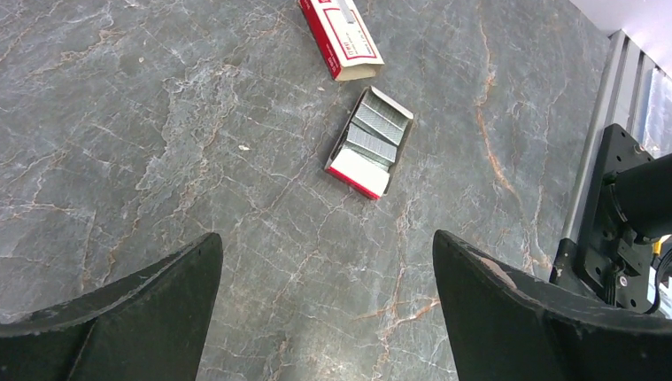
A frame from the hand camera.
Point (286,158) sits 227 mm from the camera.
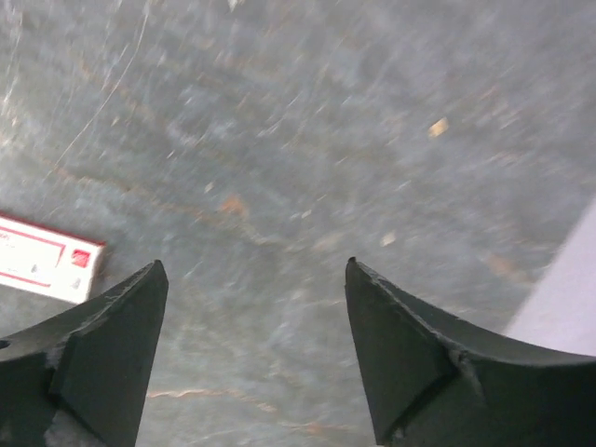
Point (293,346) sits 299 mm from the camera.
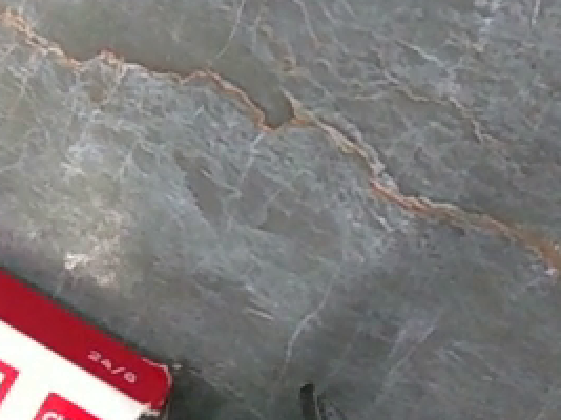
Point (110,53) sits 135 mm from the camera.
